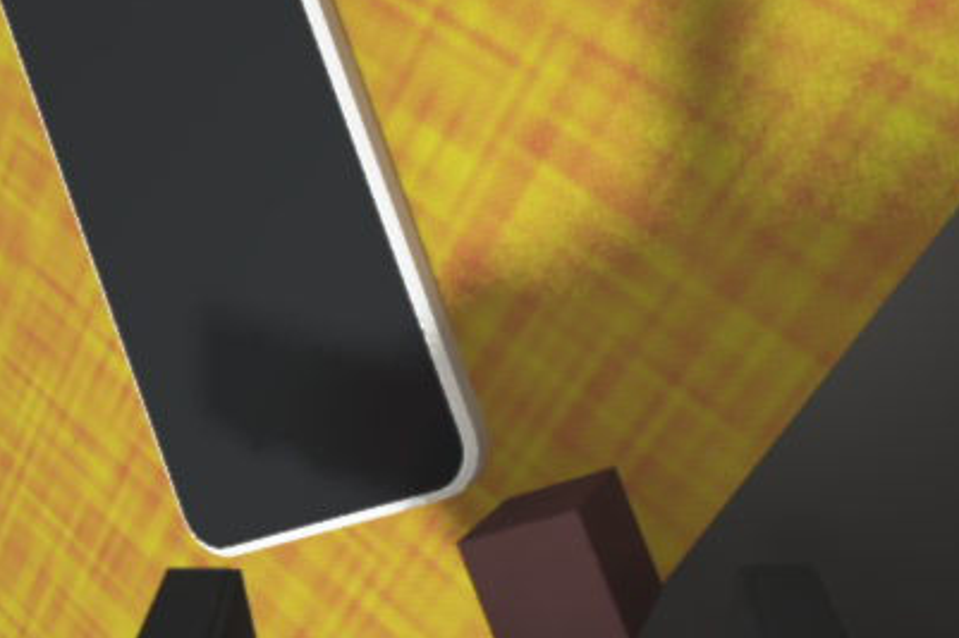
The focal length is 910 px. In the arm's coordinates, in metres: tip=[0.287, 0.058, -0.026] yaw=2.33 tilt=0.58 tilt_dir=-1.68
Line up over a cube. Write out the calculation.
Cube: pixel (563, 572)
Where the gripper would land: (510, 578)
Gap right in the image ~ 0.008 m
Gap up in the image ~ 0.002 m
Image right, in the arm's axes = (cos(yaw), sin(yaw)) = (cos(2.33), sin(2.33)) = (-0.688, 0.725)
Image up, in the arm's axes = (-sin(yaw), cos(yaw)) = (-0.725, -0.688)
Move = gap right * image right + gap up * image up = 0.008 * (-0.688, 0.725) + 0.002 * (-0.725, -0.688) = (-0.007, 0.004) m
Goal = tip + move = (0.287, 0.058) + (-0.007, 0.004) = (0.280, 0.062) m
Length of the move = sqrt((-0.007)**2 + 0.004**2) = 0.008 m
Lined up before the move (within 0.02 m)? 0.008 < 0.02, so yes
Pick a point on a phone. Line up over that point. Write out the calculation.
Phone: pixel (225, 161)
Where the gripper would land: (510, 578)
Gap right in the image ~ -0.063 m
Gap up in the image ~ 0.066 m
Image right, in the arm's axes = (cos(yaw), sin(yaw)) = (cos(2.33), sin(2.33)) = (-0.688, 0.725)
Image up, in the arm's axes = (-sin(yaw), cos(yaw)) = (-0.725, -0.688)
Move = gap right * image right + gap up * image up = -0.063 * (-0.688, 0.725) + 0.066 * (-0.725, -0.688) = (-0.005, -0.091) m
Goal = tip + move = (0.287, 0.058) + (-0.005, -0.091) = (0.282, -0.033) m
Length of the move = sqrt((-0.005)**2 + (-0.091)**2) = 0.091 m
Lined up before the move (within 0.02 m)? 0.091 >= 0.02, so no
